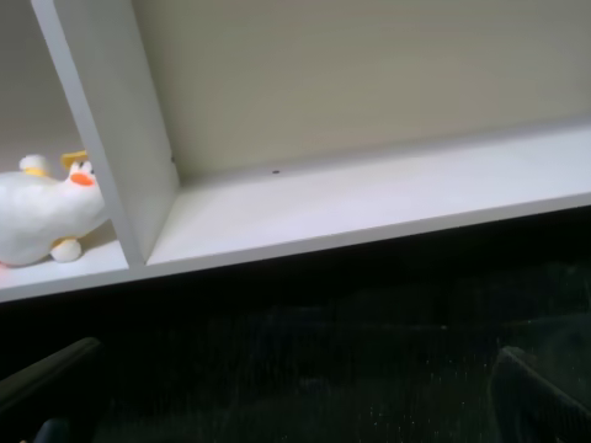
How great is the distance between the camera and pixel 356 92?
433mm

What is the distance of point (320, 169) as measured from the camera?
0.423 metres

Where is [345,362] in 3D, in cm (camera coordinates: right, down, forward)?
(3.7, 10.5, 29.8)

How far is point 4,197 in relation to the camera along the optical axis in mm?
297

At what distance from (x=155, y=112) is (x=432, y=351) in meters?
0.328

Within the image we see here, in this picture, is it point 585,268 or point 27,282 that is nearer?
point 27,282

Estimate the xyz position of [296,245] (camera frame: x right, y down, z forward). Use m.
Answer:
(0.001, 0.018, 0.307)

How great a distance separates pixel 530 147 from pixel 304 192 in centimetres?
24.1

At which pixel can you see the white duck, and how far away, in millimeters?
(31, 215), 299 millimeters

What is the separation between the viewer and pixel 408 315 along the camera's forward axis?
32.7 centimetres

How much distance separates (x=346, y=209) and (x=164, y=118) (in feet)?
0.718

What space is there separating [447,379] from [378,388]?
1.87 inches

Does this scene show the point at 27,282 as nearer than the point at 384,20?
Yes

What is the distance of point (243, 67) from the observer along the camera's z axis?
40.8cm

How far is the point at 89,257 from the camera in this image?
0.323 m

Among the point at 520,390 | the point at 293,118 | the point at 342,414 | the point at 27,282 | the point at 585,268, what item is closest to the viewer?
the point at 520,390

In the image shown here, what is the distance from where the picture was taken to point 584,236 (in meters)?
0.380

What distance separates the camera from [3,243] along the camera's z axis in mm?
304
